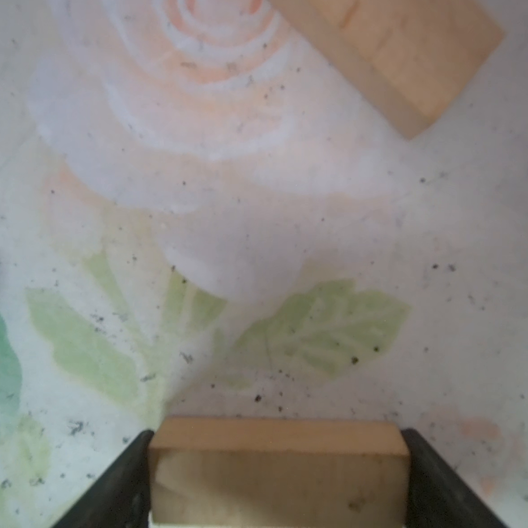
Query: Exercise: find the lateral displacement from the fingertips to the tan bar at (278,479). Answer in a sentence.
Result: Compared with the fingertips, the tan bar at (278,479) sits off to the side by 0.001 meters right.
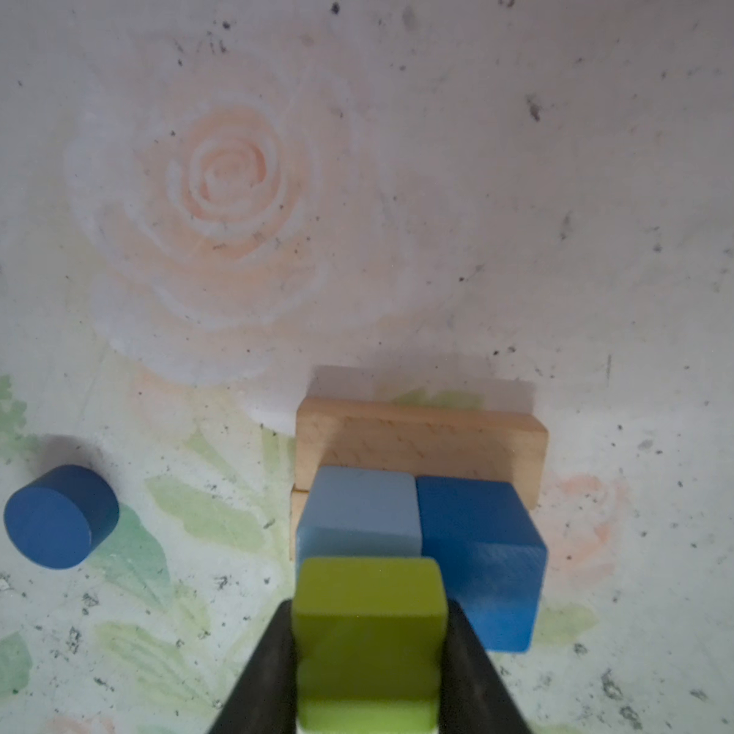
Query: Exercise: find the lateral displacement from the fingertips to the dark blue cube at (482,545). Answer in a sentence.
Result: Compared with the fingertips, the dark blue cube at (482,545) sits off to the side by 0.028 meters right.
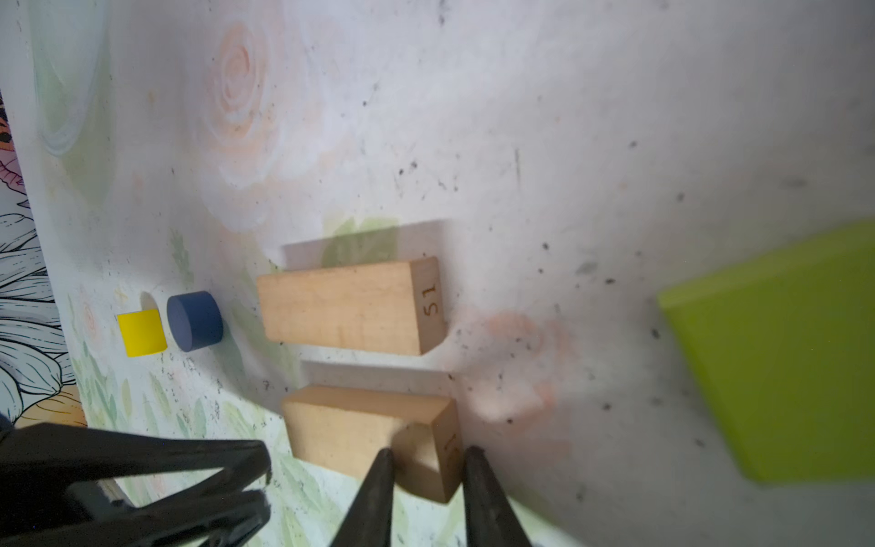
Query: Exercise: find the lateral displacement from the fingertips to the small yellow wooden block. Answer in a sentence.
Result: Compared with the fingertips, the small yellow wooden block sits off to the side by 0.202 meters left.
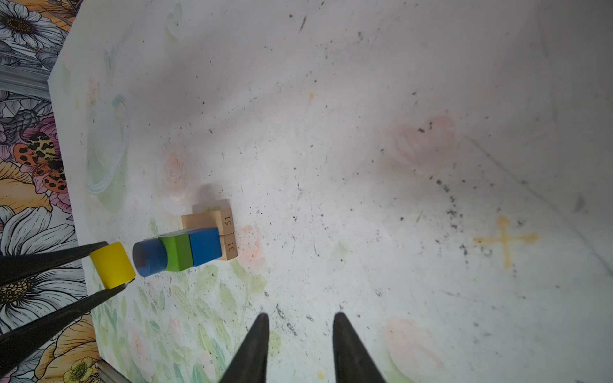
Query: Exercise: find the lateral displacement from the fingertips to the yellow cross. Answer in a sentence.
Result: Compared with the fingertips, the yellow cross sits off to the side by 0.113 meters right.
